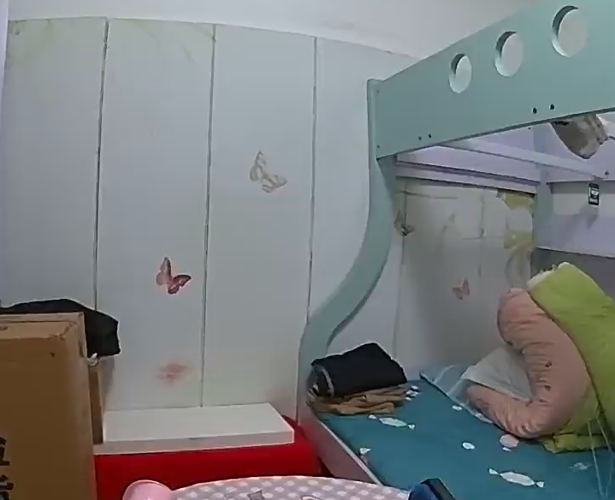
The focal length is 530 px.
the surface at <215, 168> depth	1.87 meters.
the surface at <517, 395>-the surface at <435, 44> closer to camera	The surface at <517, 395>.
point-to-point distance the surface at <215, 168>–the surface at <361, 406>	0.98 meters.
the surface at <106, 222> range from camera	1.75 meters.
depth of the surface at <530, 180>	2.30 meters.
direct distance the surface at <441, 352>–the surface at <106, 222>	1.46 meters.
the surface at <361, 406>/the surface at <441, 352> closer to camera	The surface at <361, 406>.
